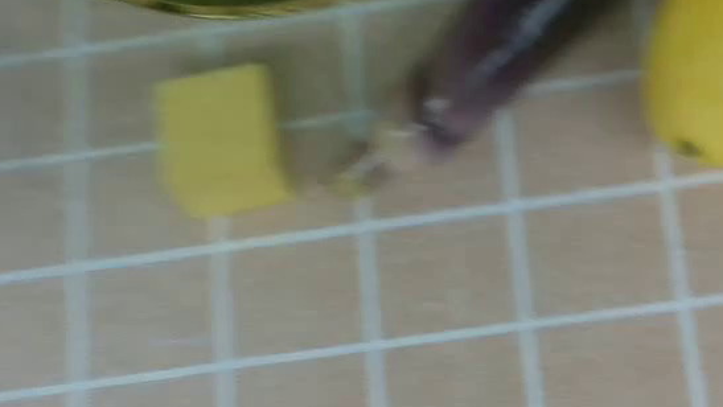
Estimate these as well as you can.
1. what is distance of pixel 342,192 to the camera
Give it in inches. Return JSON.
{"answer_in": 15.7}
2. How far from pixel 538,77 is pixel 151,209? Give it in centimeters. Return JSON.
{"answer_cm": 13.8}
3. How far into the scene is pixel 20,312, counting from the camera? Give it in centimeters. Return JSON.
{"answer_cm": 40.1}
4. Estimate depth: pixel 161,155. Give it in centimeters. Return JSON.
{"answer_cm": 37.4}
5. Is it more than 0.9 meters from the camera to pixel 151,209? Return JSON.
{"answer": false}
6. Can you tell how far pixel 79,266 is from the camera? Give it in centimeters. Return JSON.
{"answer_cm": 40.4}
